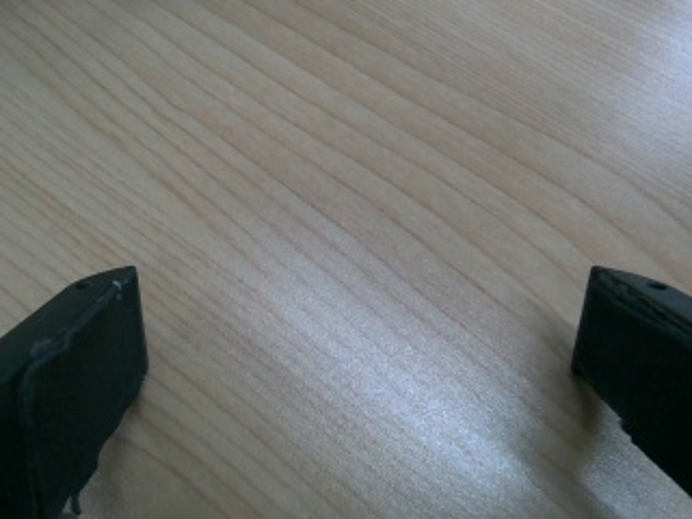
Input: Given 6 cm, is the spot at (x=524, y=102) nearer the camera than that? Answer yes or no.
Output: no
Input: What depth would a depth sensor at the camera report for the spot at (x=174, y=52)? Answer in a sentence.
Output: The z-distance from the camera to the spot at (x=174, y=52) is 14.0 cm.
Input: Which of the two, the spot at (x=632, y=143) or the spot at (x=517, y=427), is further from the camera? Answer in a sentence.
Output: Of the spot at (x=632, y=143) and the spot at (x=517, y=427), the more remote from the camera is the spot at (x=632, y=143).
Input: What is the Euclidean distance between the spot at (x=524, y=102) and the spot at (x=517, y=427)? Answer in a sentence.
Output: Going straight from the spot at (x=524, y=102) to the spot at (x=517, y=427) covers 8.9 cm.
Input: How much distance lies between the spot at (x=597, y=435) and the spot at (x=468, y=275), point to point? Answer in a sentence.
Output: The 3D distance between the spot at (x=597, y=435) and the spot at (x=468, y=275) comes to 4.1 cm.
